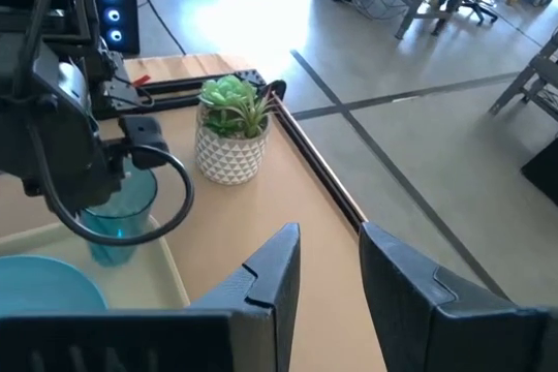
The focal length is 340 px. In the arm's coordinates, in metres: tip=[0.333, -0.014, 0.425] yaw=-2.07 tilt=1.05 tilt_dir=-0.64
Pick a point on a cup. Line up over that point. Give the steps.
Cup: at (116, 217)
Going straight down, the gripper lands: below the image
Offset right in the image ≈ -0.176 m
Offset up in the image ≈ 0.172 m
Image right, in the arm's axes = (cos(yaw), sin(yaw)) = (cos(-2.07), sin(-2.07)) = (-0.479, -0.878)
Image up, in the arm's axes = (-sin(yaw), cos(yaw)) = (0.878, -0.479)
Move = offset right * image right + offset up * image up = -0.176 * (-0.479, -0.878) + 0.172 * (0.878, -0.479) = (0.235, 0.072) m
New position = tip + move = (0.333, -0.014) + (0.235, 0.072) = (0.568, 0.058) m
Distance to move = sqrt(0.235^2 + 0.072^2) = 0.246 m
Lined up before the move (within 0.02 m)? 0.246 >= 0.02, so no
